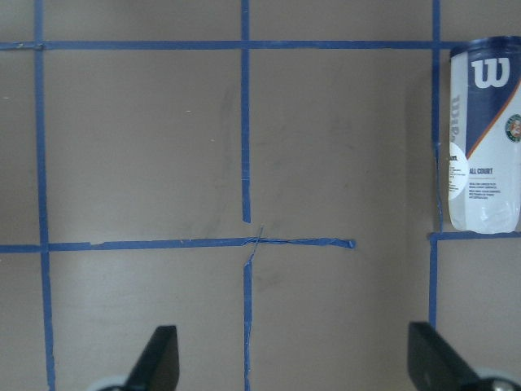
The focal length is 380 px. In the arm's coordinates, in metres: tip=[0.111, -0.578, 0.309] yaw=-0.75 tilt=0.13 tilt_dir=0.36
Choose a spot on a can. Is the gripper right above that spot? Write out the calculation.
Can: pixel (485, 65)
Spot straight below the gripper: (258, 242)
Gap right in the picture ≈ 0.244 m
Gap up in the picture ≈ 0.193 m
Picture right, in the arm's axes = (cos(yaw), sin(yaw)) = (cos(-0.75), sin(-0.75)) = (0.732, -0.682)
Picture up, in the arm's axes = (-sin(yaw), cos(yaw)) = (0.682, 0.732)
Move = gap right * picture right + gap up * picture up = 0.244 * (0.732, -0.682) + 0.193 * (0.682, 0.732) = (0.310, -0.025) m
Goal = tip + move = (0.111, -0.578) + (0.310, -0.025) = (0.421, -0.603) m
Distance to move = sqrt(0.310^2 + (-0.025)^2) = 0.311 m
Lined up (within 0.02 m)? 0.311 >= 0.02, so no
